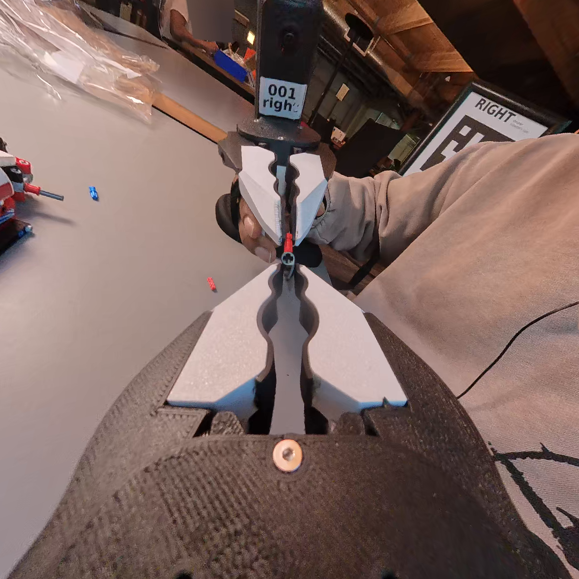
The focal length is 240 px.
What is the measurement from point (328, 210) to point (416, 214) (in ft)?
0.428

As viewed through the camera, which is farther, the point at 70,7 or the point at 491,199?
the point at 70,7

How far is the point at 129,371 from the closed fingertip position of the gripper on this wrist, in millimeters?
122

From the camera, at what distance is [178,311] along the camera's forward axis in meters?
0.206

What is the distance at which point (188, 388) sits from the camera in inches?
2.65

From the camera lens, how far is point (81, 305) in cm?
16.7

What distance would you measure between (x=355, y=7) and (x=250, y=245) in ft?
23.029

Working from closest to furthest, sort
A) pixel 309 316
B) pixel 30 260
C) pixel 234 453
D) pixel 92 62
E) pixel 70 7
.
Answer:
pixel 234 453 → pixel 309 316 → pixel 30 260 → pixel 92 62 → pixel 70 7

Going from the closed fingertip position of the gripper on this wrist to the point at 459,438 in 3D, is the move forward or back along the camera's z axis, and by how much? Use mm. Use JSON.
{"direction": "back", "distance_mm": 96}

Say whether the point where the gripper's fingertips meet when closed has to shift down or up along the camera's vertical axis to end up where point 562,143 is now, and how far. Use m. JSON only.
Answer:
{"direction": "up", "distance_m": 0.134}

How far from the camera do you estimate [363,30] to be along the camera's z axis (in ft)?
9.987

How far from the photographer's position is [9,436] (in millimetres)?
111

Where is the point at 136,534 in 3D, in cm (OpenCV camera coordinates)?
(-2.5, 4.0, 4.0)

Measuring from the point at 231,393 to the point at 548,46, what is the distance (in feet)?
16.938

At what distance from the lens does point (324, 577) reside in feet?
0.120

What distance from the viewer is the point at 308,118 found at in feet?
14.838

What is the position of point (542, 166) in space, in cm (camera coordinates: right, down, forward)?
(25.1, -12.2, 24.1)

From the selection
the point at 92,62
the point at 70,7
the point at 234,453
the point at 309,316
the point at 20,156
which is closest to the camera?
the point at 234,453

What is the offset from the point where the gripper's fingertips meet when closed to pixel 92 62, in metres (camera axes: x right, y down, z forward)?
(-0.320, -0.353, 0.242)

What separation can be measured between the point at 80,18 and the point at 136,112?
0.249m

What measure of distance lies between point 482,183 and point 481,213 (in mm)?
41

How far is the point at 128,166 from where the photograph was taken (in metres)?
0.323

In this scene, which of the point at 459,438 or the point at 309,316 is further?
the point at 309,316

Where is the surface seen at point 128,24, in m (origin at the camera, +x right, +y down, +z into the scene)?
(-0.680, -1.116, 1.025)

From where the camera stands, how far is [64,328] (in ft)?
0.498

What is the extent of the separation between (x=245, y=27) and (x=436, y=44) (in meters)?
3.368

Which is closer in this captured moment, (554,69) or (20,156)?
(20,156)
